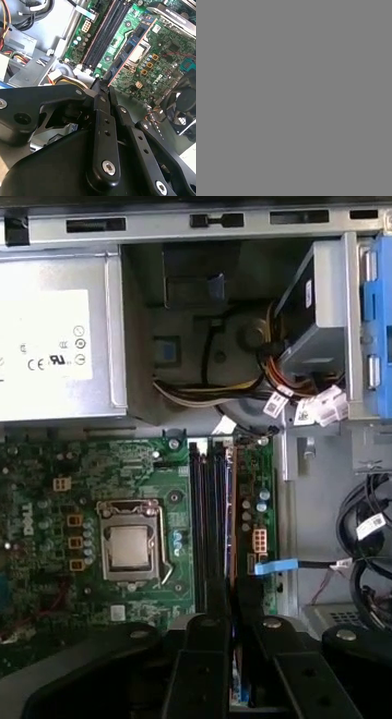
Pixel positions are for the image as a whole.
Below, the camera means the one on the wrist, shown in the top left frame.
| closer to camera (the point at (20, 141) vs the motherboard at (179, 49)) | the point at (20, 141) |
| measured distance the motherboard at (179, 49) to the point at (80, 9) | 209mm |
| distance camera to the point at (68, 153) | 69mm |
| distance from camera to the point at (120, 186) | 65mm |
